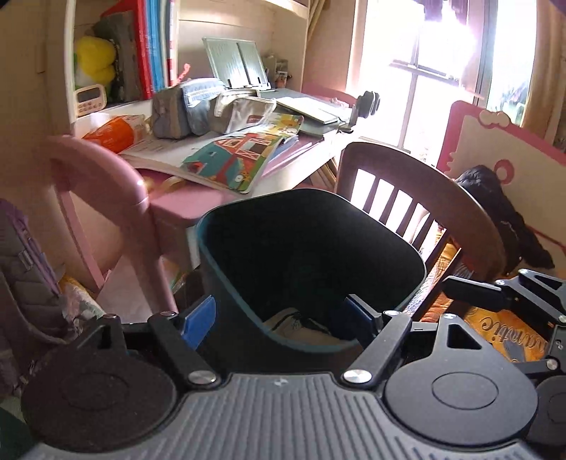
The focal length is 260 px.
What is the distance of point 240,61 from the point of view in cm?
83.1

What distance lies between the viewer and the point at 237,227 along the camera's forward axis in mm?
346

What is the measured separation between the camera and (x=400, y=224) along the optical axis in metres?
0.538

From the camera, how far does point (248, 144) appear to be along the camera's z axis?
430 millimetres

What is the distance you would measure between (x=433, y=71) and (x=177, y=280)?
9.642 feet

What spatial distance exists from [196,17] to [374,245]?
957mm

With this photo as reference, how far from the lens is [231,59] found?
791mm

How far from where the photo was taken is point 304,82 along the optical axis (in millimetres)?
1216

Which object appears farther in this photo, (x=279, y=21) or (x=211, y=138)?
(x=279, y=21)

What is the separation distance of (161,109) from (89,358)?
0.483 meters

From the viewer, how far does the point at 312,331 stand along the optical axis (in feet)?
1.375

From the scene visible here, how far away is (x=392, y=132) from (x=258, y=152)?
278.0cm

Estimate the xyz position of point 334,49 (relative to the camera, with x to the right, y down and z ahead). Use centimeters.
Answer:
(27.8, -94.5, 108.2)

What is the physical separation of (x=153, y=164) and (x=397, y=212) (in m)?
0.492

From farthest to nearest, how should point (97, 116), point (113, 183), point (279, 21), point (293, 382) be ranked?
point (279, 21) → point (97, 116) → point (113, 183) → point (293, 382)

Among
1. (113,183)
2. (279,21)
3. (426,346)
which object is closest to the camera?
(426,346)

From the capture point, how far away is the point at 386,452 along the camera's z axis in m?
0.035

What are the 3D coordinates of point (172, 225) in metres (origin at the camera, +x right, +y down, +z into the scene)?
(-0.140, -0.012, 0.325)

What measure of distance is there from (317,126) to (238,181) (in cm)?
38.2

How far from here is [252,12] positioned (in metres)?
0.881

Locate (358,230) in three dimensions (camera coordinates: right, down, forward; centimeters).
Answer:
(11.2, -0.8, 37.1)

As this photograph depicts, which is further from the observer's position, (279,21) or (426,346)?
(279,21)

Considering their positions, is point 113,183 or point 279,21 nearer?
point 113,183
